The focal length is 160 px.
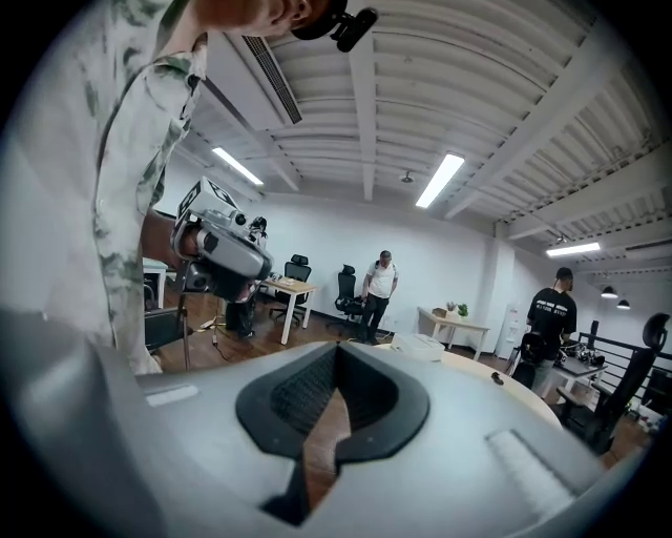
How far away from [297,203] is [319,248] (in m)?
1.27

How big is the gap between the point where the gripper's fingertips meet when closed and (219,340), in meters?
2.09

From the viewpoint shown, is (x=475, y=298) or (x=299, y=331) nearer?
(x=299, y=331)

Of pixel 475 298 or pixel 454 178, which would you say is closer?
pixel 454 178

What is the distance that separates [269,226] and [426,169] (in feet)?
11.69

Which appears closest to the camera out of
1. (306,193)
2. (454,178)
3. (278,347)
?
(278,347)

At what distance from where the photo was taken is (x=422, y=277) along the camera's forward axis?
2988 millimetres

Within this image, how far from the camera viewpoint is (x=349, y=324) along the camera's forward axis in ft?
9.89

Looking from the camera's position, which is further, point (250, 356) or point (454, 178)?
point (454, 178)

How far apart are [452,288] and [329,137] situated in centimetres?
353.5

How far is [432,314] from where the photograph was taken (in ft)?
7.67

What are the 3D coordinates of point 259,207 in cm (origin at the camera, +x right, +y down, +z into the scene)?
(-209.1, -151.2, 381.9)

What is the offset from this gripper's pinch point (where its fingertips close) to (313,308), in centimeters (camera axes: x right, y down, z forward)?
(-55.0, 91.0, 327.8)

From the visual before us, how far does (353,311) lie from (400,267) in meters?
1.31

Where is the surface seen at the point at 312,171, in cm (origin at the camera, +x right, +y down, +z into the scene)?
(-56.6, -198.7, 309.2)

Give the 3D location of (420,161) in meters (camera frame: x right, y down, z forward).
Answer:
(1.238, -1.566, 2.000)

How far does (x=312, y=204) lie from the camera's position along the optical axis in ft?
11.54

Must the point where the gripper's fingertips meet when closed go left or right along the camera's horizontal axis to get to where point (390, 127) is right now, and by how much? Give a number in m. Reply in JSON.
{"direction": "right", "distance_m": 0.647}

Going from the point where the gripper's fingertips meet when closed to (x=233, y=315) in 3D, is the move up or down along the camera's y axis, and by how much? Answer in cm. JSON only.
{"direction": "down", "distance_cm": 59.9}

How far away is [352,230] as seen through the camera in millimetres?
3306

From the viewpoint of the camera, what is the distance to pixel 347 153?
7.567ft

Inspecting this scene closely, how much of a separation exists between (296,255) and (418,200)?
2352 mm

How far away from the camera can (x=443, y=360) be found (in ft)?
2.41

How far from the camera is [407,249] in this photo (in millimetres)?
3071

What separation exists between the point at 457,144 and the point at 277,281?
2.97 meters

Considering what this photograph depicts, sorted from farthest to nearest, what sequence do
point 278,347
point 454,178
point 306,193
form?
point 306,193, point 454,178, point 278,347

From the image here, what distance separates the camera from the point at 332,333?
2593 mm
